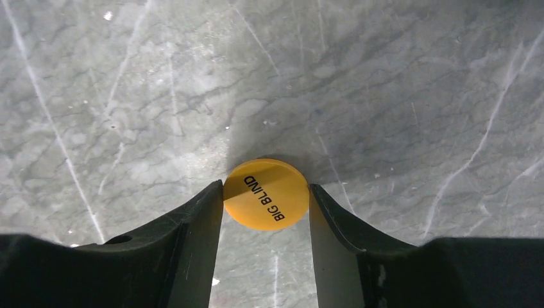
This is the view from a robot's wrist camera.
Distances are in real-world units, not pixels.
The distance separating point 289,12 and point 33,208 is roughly 21.3 centimeters.
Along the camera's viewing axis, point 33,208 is 19.1 centimeters out.
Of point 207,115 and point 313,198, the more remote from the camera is point 207,115.
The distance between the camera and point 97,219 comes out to 18.9 centimeters.
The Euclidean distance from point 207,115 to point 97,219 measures 11.9 centimeters.
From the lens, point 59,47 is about 13.4 centimeters away.
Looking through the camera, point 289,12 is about 11.7 centimeters away.
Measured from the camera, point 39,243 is 3.6 centimeters away.
